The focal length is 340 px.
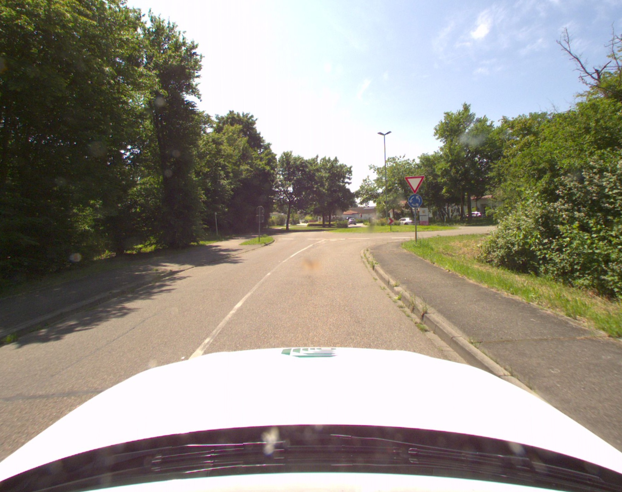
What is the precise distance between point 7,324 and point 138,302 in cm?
205

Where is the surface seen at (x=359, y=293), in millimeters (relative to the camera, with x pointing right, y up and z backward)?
(992, -954, -7079)

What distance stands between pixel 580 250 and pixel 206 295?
8.62 meters

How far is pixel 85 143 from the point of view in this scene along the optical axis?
9931 millimetres

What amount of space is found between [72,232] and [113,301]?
293 inches

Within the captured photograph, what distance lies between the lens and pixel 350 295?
22.6 feet

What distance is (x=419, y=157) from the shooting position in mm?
51014

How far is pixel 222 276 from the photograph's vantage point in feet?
31.8

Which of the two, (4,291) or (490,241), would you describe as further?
(490,241)

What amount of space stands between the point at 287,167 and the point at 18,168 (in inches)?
1254

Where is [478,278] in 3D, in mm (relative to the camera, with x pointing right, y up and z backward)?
(3425, -641, -7058)

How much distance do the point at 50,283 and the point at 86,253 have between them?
4016mm

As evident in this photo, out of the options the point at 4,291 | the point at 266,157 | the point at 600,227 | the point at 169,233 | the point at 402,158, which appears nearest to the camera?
the point at 600,227

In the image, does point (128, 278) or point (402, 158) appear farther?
point (402, 158)

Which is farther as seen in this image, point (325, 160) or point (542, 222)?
point (325, 160)

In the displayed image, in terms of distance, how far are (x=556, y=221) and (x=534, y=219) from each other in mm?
774

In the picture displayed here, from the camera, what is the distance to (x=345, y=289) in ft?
24.5

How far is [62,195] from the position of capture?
11.5 m

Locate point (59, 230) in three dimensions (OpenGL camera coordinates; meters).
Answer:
(-8.90, 0.54, -11.73)

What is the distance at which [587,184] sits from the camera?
28.6 feet

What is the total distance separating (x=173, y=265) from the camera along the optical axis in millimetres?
12853

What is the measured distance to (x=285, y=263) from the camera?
1185 centimetres

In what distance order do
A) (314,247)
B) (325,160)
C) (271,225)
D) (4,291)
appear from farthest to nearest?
(271,225) > (325,160) > (314,247) > (4,291)
